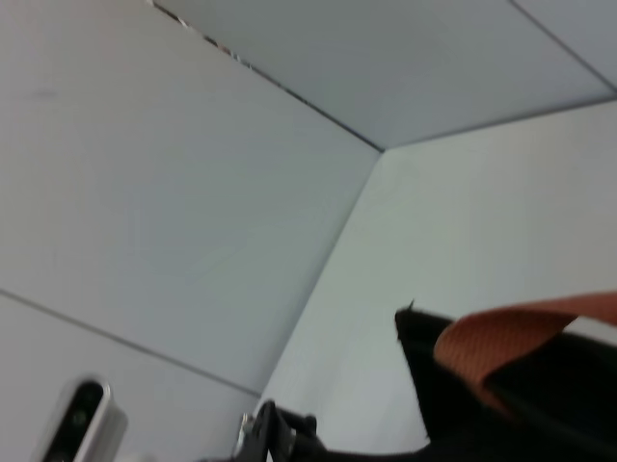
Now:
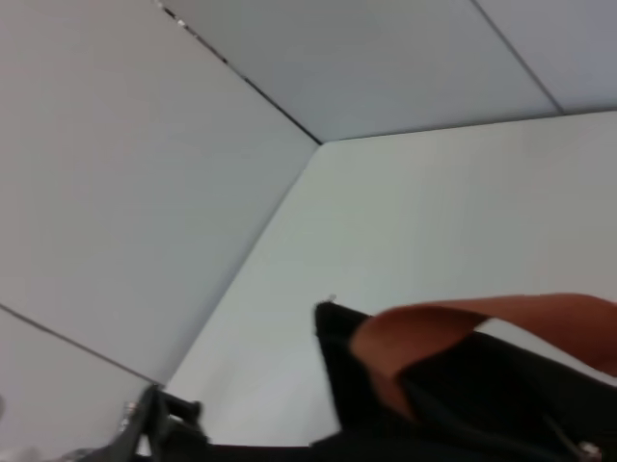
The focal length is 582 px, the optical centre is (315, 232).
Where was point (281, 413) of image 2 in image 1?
[369, 417]
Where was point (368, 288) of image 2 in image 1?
[441, 290]
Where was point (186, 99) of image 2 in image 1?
[250, 126]
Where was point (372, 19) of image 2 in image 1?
[416, 30]
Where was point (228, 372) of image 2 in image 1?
[316, 380]
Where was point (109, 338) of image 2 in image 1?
[204, 356]
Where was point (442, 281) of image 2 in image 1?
[514, 277]
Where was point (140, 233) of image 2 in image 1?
[222, 256]
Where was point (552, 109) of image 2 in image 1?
[610, 93]
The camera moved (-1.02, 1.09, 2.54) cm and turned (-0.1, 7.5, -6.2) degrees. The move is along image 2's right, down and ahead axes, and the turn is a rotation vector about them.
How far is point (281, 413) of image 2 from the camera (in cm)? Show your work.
In image 1: (369, 417)
Lens distortion: small
Without the rotation = (369, 417) rotated by (0.1, -7.5, 6.2) degrees = (273, 416)
Parallax in x = 273 - 281 = -8 px, too small to triangulate
Depth ~ 55.8 cm
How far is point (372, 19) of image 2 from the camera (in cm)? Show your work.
In image 1: (416, 30)
Lens distortion: small
Without the rotation = (416, 30) rotated by (0.1, -7.5, 6.2) degrees = (360, 40)
Parallax in y = 40 - 19 = 21 px
Pixels from centre = 40 - 232 = -192 px
Depth = (focal length * move down - pixels from centre * move ahead) / parallax = (582 * 1.09 - (-192) * 2.54) / 21 = (634.38 - (-487.68)) / 21 = 1122.06 / 21 = 53.4 cm
